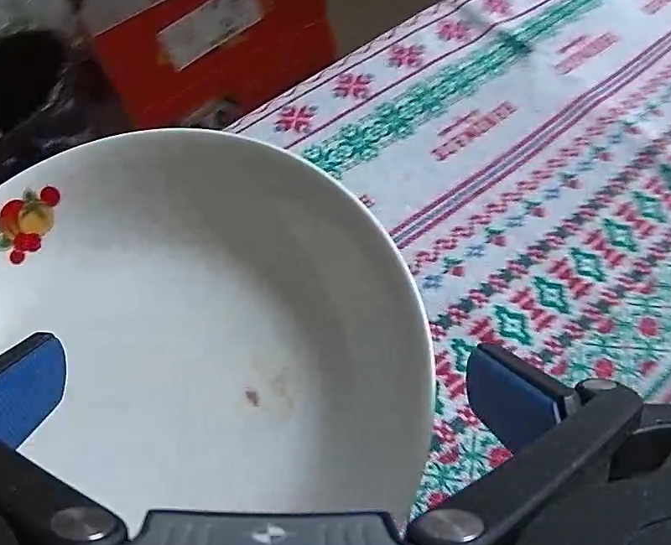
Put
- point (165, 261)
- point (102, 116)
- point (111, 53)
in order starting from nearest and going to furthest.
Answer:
point (165, 261)
point (111, 53)
point (102, 116)

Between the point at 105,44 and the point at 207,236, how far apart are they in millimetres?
545

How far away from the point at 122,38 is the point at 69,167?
20.41 inches

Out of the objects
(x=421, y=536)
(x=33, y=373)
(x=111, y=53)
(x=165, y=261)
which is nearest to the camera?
(x=421, y=536)

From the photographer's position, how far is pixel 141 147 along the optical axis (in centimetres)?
21.0

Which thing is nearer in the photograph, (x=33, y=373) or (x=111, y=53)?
(x=33, y=373)

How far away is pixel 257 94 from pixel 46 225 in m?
0.668

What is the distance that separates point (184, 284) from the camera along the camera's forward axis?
20.8 centimetres

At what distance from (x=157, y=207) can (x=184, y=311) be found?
3.9 centimetres

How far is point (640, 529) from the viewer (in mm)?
58

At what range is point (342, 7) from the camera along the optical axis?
1161 mm

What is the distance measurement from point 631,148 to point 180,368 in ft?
0.606

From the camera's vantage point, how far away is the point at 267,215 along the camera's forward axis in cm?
20.1

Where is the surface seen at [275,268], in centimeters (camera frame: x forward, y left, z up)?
(20.0, 1.9, 0.1)

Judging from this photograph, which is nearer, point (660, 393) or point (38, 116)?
point (660, 393)

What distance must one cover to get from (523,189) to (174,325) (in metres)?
0.132

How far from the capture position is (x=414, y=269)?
209 mm

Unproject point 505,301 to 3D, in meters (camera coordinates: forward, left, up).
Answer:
(0.201, -0.056, -0.010)

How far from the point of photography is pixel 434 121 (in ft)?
0.790

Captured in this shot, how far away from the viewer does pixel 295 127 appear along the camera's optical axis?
0.244 m

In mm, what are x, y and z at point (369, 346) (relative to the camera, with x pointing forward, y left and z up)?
(175, -10, -21)

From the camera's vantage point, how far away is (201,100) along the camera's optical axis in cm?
79.0

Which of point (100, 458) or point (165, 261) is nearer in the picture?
point (100, 458)
